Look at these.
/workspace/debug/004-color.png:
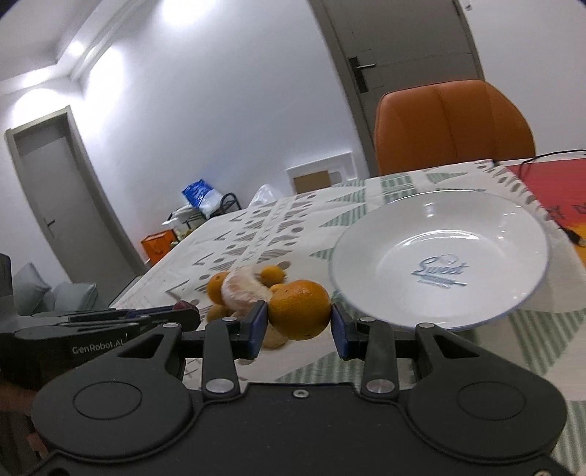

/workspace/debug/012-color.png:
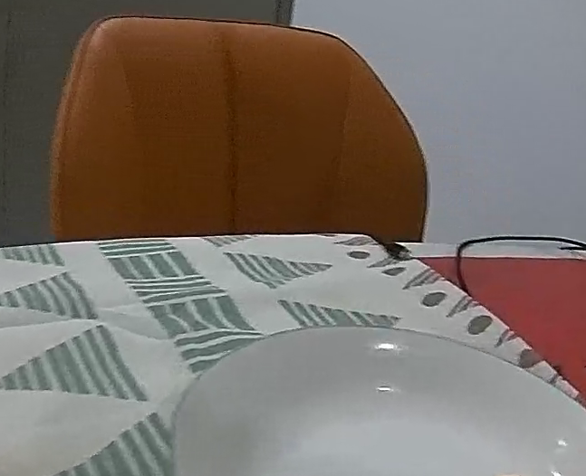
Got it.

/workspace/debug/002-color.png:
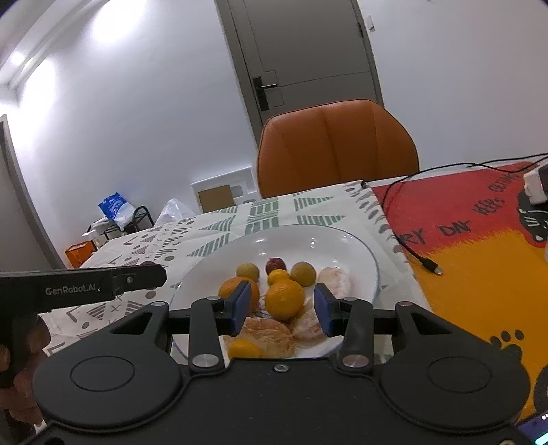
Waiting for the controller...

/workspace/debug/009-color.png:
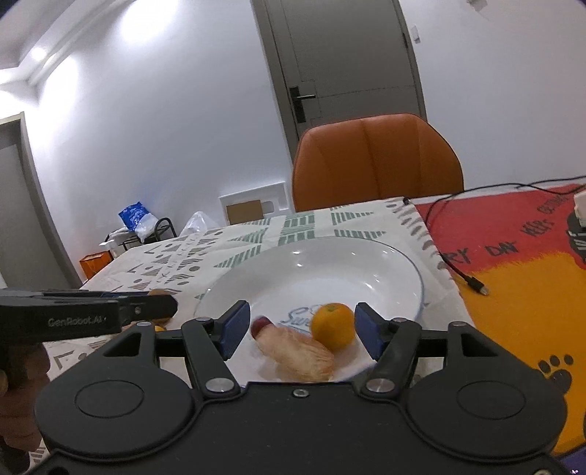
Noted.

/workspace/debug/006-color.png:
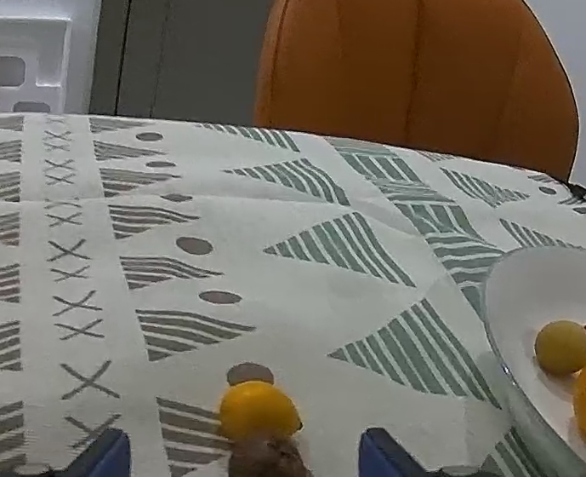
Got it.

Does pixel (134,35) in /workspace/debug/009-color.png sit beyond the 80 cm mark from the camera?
yes
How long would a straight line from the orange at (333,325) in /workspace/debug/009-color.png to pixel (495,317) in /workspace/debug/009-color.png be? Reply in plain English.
The distance from the orange at (333,325) in /workspace/debug/009-color.png to pixel (495,317) in /workspace/debug/009-color.png is 15.2 cm.
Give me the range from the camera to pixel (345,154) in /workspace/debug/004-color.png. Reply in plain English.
The camera is separated from pixel (345,154) in /workspace/debug/004-color.png by 165.5 cm.
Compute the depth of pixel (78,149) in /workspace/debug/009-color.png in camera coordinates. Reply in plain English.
The camera is separated from pixel (78,149) in /workspace/debug/009-color.png by 170.6 cm.
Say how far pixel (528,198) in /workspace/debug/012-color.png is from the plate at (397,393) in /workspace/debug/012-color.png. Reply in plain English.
Taking depth into account, pixel (528,198) in /workspace/debug/012-color.png and the plate at (397,393) in /workspace/debug/012-color.png are 85.4 cm apart.
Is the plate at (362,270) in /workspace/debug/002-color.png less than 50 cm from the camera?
yes
